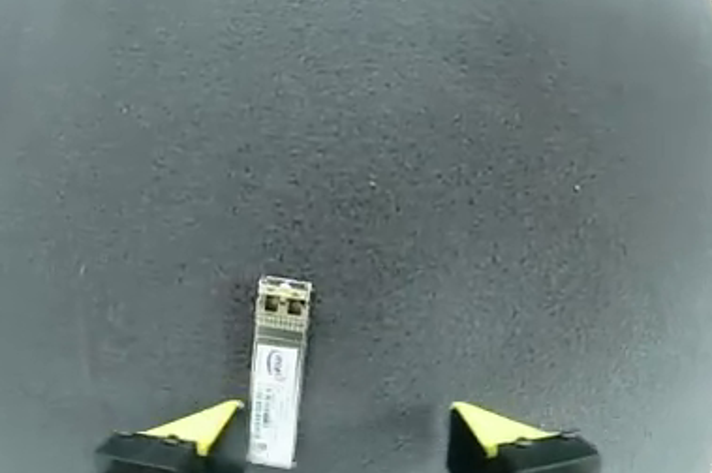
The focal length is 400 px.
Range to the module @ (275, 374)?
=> Approximately 102 millimeters.
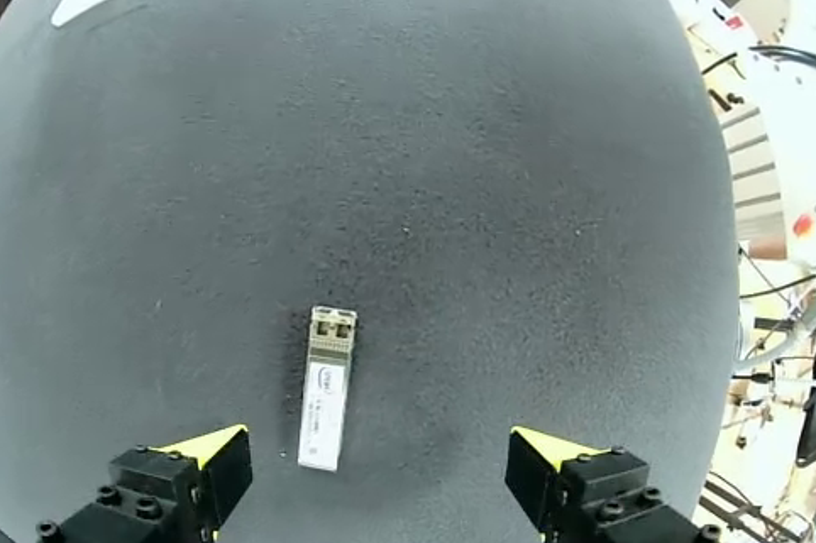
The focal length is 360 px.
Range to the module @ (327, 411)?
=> Approximately 113 millimeters.
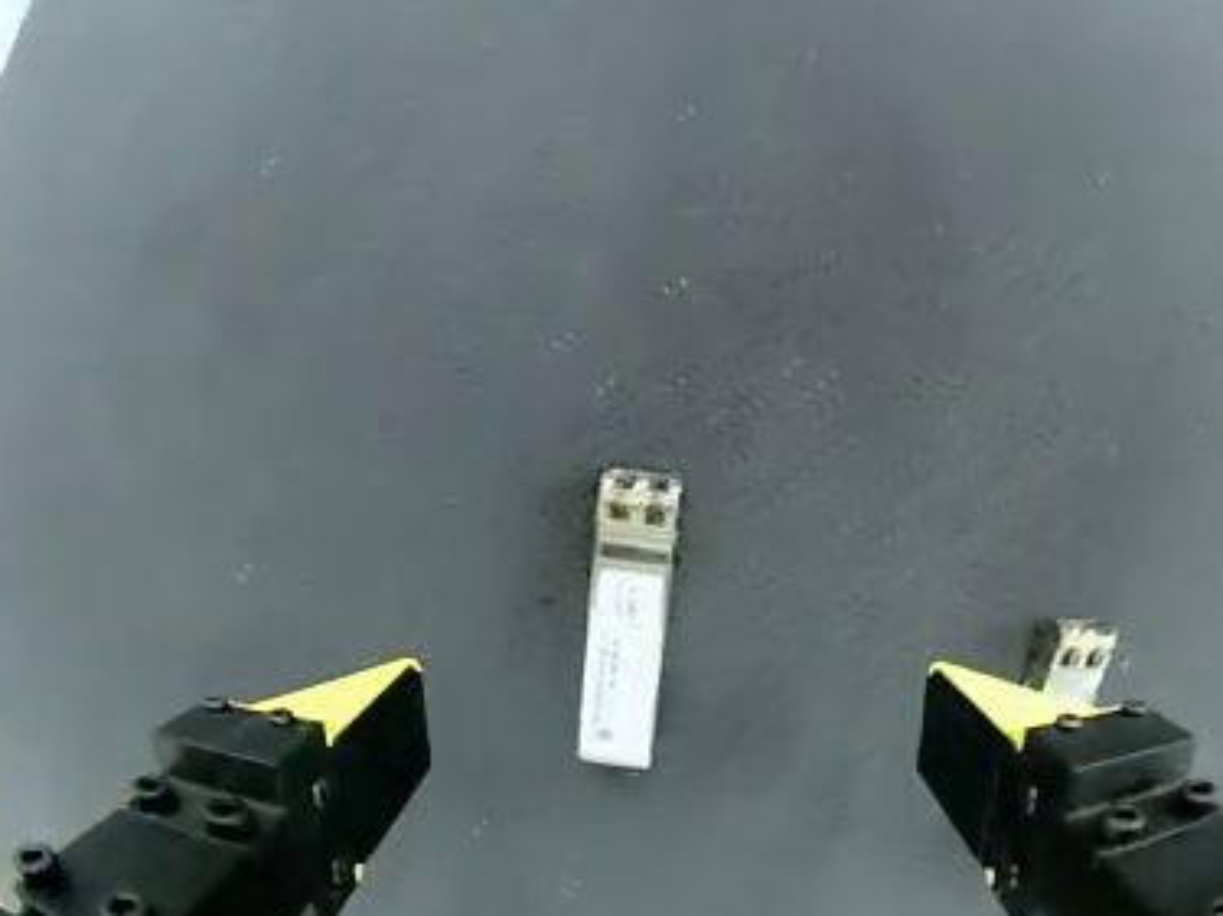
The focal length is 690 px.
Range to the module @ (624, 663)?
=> Approximately 122 millimeters.
